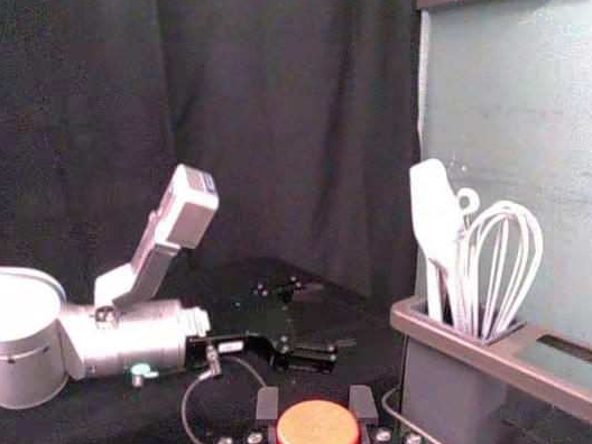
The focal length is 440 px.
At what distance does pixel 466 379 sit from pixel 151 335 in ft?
0.765

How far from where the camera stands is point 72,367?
32.8 centimetres

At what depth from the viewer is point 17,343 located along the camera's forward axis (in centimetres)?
29.0

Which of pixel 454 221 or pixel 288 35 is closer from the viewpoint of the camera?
pixel 454 221

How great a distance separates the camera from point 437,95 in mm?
881

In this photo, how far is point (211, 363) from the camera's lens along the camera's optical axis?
354mm

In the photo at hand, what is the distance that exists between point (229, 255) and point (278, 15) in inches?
17.36

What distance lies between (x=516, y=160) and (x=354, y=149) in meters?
0.293

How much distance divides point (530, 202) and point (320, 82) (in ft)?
1.419

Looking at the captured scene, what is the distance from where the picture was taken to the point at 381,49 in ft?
2.805

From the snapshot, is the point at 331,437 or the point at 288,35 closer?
the point at 331,437

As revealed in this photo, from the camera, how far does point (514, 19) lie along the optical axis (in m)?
0.751

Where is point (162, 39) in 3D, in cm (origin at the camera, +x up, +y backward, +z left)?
(28.7, -70.0, 21.2)

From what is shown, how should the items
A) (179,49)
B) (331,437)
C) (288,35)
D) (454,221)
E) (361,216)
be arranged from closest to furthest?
(331,437)
(454,221)
(179,49)
(288,35)
(361,216)

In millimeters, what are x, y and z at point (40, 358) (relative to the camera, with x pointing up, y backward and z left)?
(-99, -308, 184)

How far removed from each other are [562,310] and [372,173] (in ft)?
1.389

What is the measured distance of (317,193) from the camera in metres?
0.899

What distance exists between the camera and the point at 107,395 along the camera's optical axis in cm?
46.0

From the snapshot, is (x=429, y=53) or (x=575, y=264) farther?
(x=429, y=53)

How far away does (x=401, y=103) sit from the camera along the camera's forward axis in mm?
884

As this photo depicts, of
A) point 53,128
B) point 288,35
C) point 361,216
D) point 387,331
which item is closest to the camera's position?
point 387,331

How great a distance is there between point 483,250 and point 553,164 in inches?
7.92

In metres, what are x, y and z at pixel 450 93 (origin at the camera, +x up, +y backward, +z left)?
(0.245, -0.860, -0.294)
